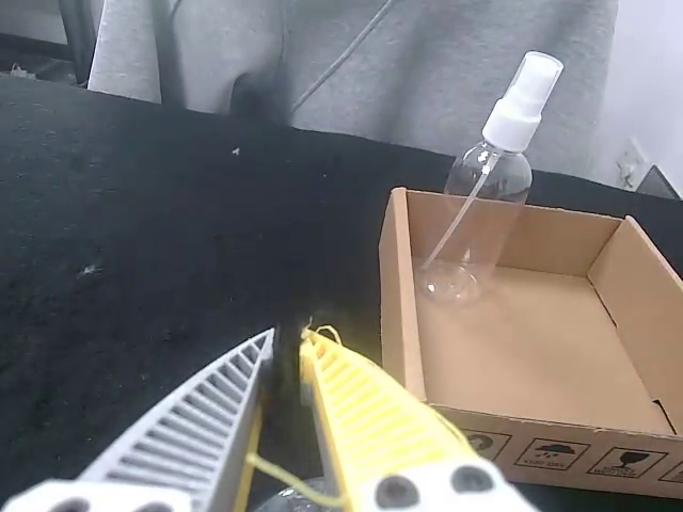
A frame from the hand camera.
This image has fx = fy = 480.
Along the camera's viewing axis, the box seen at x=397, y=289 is 0.251 m out.
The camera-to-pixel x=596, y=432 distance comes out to 0.192 m.
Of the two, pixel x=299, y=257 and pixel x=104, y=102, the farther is pixel x=104, y=102.
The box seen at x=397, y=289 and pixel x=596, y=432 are 0.105 m apart.
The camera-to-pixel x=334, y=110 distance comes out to 0.525 m.
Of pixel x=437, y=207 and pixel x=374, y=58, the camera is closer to pixel x=437, y=207.
